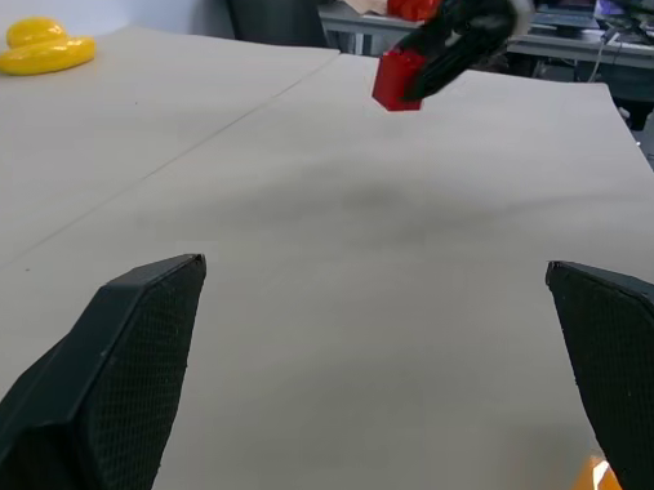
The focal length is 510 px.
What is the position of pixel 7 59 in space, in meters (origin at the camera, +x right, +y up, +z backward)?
(-0.371, 0.215, -0.592)

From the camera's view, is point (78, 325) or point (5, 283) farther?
point (5, 283)

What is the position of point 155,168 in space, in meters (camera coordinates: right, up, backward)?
(-0.141, 0.063, -0.422)

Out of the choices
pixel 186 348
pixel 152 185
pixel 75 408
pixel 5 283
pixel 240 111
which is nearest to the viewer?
pixel 75 408

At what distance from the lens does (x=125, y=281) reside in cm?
7.9

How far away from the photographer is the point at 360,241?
1.077 ft

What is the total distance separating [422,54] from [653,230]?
21.2 cm

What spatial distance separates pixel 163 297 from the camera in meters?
0.08

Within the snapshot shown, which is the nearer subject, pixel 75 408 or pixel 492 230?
pixel 75 408

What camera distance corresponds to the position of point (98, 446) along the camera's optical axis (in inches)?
2.39

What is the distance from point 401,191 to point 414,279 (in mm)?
112

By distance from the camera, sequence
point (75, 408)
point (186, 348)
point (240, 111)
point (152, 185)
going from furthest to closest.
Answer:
point (240, 111) > point (152, 185) > point (186, 348) > point (75, 408)

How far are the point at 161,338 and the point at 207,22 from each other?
1.03m

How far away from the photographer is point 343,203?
372 mm

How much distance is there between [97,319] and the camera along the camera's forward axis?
0.230ft

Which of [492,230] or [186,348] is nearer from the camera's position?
[186,348]

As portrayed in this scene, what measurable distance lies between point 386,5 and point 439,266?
129.4 cm

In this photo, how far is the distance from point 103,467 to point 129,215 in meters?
0.32

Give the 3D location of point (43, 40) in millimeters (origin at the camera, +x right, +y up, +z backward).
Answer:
(-351, 253, -631)

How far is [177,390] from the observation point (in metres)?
0.09

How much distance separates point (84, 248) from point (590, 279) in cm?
30.4

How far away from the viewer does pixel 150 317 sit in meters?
0.07

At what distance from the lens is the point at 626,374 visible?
0.243 ft
